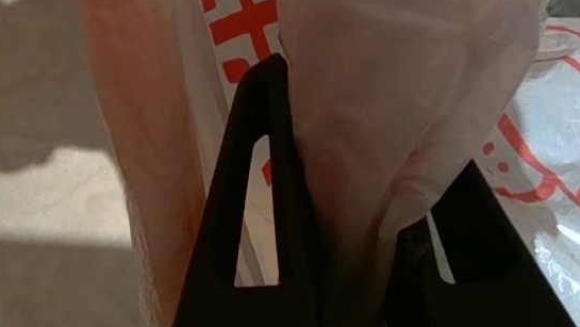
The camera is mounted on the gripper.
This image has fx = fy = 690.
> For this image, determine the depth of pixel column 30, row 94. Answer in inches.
14.7 in
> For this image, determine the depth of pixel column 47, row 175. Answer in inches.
15.4 in
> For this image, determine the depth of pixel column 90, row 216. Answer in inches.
15.9 in
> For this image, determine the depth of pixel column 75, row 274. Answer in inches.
16.5 in
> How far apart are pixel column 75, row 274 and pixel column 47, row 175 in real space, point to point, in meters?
0.066 m
